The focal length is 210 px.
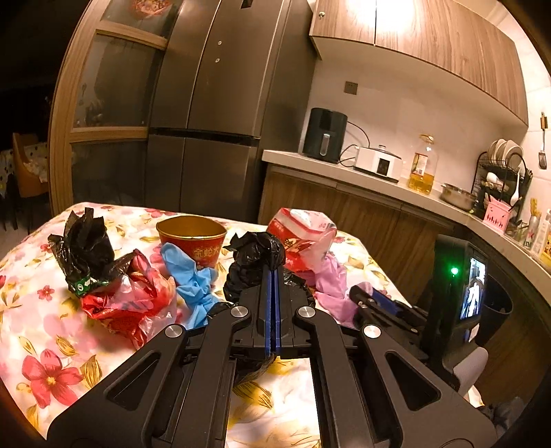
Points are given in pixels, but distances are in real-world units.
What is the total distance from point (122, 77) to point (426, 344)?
142.5cm

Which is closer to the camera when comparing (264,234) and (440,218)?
(264,234)

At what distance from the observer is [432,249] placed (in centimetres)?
72.5

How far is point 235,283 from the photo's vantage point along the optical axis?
132mm

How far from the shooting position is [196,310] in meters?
0.178

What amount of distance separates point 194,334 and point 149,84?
1.421 m

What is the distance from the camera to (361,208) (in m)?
0.811

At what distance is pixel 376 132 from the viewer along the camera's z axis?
3.786 ft

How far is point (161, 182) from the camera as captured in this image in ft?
3.328

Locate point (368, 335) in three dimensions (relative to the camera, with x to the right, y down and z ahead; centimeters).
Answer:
(3.5, 4.3, 6.3)

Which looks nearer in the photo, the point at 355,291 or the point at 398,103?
the point at 355,291

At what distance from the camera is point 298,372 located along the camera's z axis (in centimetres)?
16.1

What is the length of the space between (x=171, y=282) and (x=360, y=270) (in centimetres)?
35.5

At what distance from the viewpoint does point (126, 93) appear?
815 mm

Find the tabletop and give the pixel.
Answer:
[41, 310]

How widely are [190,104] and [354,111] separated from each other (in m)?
0.992

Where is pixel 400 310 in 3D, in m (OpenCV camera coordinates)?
(0.136, 0.097, 0.178)

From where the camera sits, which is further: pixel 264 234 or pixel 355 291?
pixel 355 291

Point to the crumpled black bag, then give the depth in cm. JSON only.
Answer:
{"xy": [255, 261], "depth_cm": 12.6}
